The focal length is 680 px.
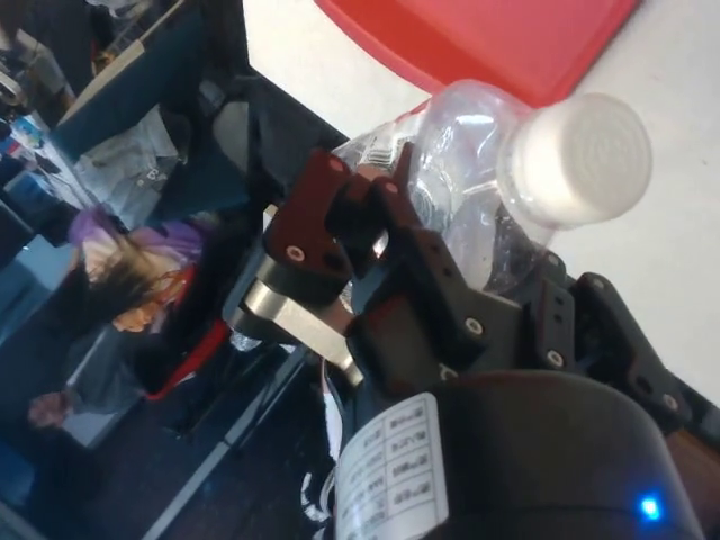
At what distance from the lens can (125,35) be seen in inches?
88.95

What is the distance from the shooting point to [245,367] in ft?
14.706

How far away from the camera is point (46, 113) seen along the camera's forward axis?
209.3 centimetres

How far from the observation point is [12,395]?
4235mm

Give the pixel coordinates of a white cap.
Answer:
(579,159)

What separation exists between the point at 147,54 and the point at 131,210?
0.454 m

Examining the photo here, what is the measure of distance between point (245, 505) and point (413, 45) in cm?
423.2

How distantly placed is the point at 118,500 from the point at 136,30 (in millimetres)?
3199

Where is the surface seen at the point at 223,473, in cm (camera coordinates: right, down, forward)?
(-87.8, 121.3, 435.9)

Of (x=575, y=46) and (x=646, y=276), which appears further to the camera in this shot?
(x=646, y=276)

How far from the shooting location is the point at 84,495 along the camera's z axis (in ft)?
14.442

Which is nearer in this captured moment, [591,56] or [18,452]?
[591,56]

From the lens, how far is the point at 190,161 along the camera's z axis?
7.001 ft

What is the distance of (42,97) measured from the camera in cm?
207.1

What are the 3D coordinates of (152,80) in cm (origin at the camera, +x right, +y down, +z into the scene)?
(-60.9, -58.7, 200.6)

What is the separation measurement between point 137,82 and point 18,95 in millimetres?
331

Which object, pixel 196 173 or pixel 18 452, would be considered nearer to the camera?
pixel 196 173

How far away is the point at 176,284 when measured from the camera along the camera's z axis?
2.685 metres
